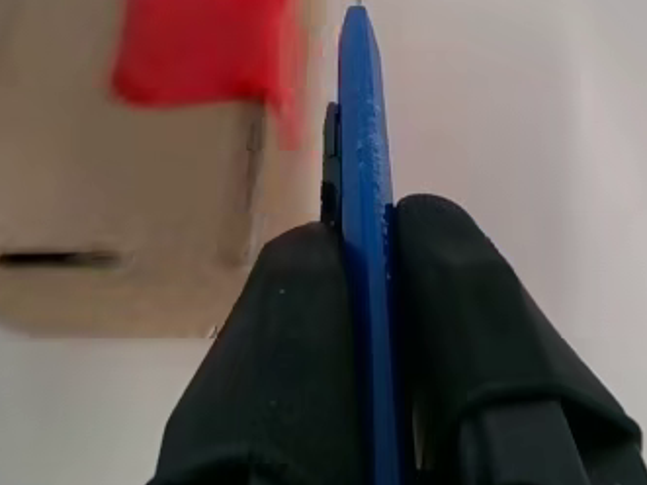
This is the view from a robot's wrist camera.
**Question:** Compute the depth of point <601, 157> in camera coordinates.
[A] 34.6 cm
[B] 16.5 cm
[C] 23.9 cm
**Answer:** C

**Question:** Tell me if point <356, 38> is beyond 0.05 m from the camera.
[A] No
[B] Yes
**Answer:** B

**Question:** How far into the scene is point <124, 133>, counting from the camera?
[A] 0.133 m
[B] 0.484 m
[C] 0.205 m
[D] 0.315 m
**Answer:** C

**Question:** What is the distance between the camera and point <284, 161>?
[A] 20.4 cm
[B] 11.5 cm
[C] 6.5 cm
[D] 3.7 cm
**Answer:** A

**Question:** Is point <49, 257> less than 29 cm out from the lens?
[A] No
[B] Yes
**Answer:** B

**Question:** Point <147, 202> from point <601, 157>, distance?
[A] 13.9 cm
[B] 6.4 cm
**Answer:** A

